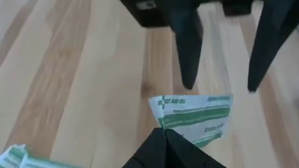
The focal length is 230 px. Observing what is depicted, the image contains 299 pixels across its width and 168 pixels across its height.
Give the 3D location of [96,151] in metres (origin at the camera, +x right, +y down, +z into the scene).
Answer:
(-0.057, 0.073, 0.237)

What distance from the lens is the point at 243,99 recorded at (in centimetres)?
32.7

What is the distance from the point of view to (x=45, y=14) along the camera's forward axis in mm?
347

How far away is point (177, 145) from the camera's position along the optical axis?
8.5 centimetres

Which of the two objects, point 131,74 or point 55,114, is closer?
point 55,114

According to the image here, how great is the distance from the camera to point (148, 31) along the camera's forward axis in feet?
1.216

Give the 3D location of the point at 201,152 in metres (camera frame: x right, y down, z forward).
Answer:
(0.018, 0.024, 0.079)

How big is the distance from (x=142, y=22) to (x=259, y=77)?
12.9cm

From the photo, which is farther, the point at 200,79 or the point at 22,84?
the point at 200,79

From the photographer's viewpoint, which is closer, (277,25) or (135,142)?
(277,25)

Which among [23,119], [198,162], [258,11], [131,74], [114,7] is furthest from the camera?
[258,11]

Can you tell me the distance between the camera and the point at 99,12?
1.229ft

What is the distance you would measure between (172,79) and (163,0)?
6.28 inches

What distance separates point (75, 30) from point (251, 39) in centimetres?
30.1

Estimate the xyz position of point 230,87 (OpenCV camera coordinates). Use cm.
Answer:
(11.7, 0.6, 33.6)

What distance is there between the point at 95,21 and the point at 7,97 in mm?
173

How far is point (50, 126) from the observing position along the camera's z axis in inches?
9.60

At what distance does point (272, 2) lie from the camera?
0.141 metres

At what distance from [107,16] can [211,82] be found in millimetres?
194

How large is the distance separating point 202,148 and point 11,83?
238mm

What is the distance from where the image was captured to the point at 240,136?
0.944 feet

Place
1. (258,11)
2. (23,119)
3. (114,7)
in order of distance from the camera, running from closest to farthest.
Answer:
(23,119) → (114,7) → (258,11)

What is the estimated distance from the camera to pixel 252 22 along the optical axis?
17.86 inches
